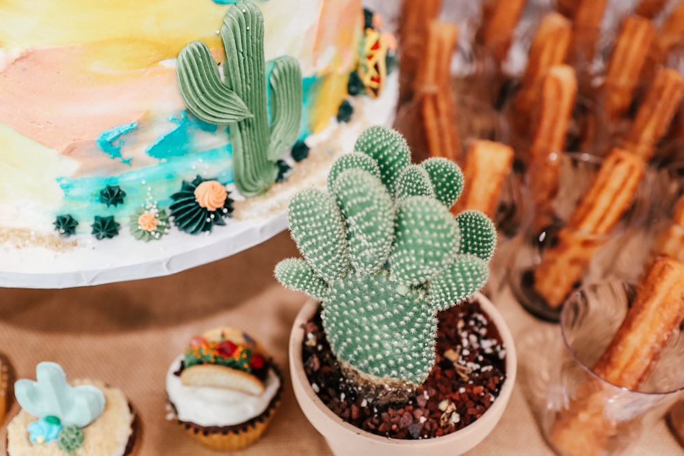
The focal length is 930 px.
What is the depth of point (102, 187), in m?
0.378
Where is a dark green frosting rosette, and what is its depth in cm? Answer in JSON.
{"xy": [196, 210], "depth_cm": 38.5}
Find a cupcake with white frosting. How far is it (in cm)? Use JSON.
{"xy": [224, 389], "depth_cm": 39.4}
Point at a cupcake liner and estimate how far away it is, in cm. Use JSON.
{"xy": [239, 430], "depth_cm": 39.3}
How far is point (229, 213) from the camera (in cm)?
39.6
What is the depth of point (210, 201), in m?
0.383
